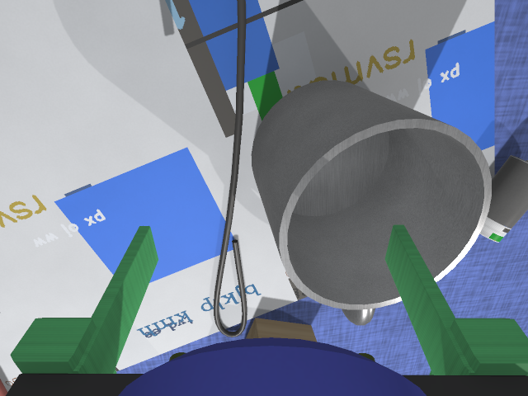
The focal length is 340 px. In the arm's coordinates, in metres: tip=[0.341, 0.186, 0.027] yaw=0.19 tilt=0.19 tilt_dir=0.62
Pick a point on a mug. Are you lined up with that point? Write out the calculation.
Mug: pixel (364, 191)
Going straight down, the gripper lands at: (247, 164)
Offset right in the image: about 0.070 m
Offset up in the image: about -0.022 m
Image right, in the arm's axes = (cos(yaw), sin(yaw)) = (cos(0.19), sin(0.19)) = (0.982, 0.189)
Image up, in the arm's axes = (-sin(yaw), cos(yaw)) = (-0.189, 0.982)
Move = offset right * image right + offset up * image up = 0.070 * (0.982, 0.189) + (-0.022) * (-0.189, 0.982) = (0.073, -0.008) m
Target = tip + move = (0.341, 0.186) + (0.073, -0.008) = (0.414, 0.178) m
Length of the move = sqrt(0.073^2 + (-0.008)^2) = 0.073 m
Lined up (within 0.02 m)? 0.073 >= 0.02, so no
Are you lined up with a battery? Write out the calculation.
Battery: pixel (506, 199)
Going straight down, the gripper lands at: (247, 164)
Offset right in the image: about 0.155 m
Offset up in the image: about -0.027 m
Image right, in the arm's axes = (cos(yaw), sin(yaw)) = (cos(0.19), sin(0.19)) = (0.982, 0.189)
Image up, in the arm's axes = (-sin(yaw), cos(yaw)) = (-0.189, 0.982)
Move = offset right * image right + offset up * image up = 0.155 * (0.982, 0.189) + (-0.027) * (-0.189, 0.982) = (0.157, 0.003) m
Target = tip + move = (0.341, 0.186) + (0.157, 0.003) = (0.498, 0.189) m
Length of the move = sqrt(0.157^2 + 0.003^2) = 0.157 m
Lined up (within 0.02 m)? 0.157 >= 0.02, so no
